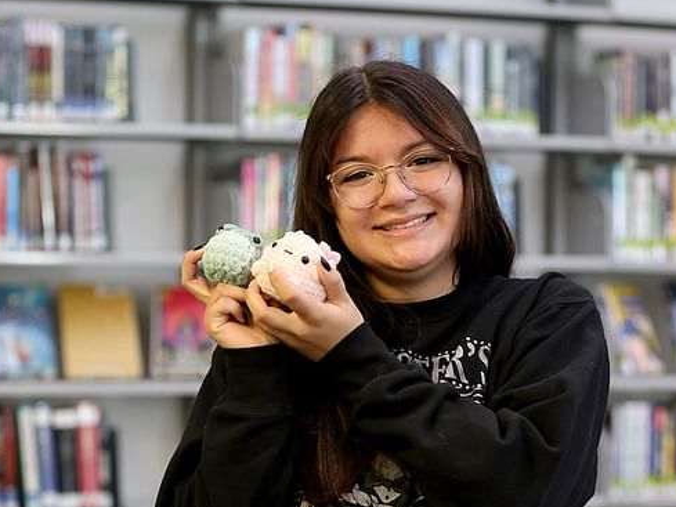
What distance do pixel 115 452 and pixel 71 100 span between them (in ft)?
2.82

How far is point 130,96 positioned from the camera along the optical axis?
364cm

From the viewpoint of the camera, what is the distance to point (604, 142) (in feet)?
12.7

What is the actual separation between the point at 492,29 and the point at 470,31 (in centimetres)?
7

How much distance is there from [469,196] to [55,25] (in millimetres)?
2469

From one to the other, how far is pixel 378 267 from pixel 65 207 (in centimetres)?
239

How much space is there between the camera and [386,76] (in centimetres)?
127

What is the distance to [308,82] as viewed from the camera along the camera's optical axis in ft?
12.1

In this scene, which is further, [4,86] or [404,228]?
[4,86]

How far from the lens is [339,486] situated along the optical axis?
118 cm

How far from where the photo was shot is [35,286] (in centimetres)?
373

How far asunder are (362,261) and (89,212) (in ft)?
7.80

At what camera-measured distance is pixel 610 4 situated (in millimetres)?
3913

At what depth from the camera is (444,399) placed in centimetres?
115

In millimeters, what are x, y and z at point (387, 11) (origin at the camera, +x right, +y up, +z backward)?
(130, 631, -3870)

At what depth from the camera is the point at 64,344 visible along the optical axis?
3.68 meters

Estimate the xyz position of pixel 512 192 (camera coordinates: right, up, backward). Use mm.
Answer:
(449, 157, -3821)

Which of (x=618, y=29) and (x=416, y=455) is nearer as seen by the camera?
(x=416, y=455)

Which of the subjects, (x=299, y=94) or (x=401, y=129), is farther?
(x=299, y=94)

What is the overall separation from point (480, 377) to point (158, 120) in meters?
2.76

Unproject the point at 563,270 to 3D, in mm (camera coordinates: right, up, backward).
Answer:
(598, -44, -3929)
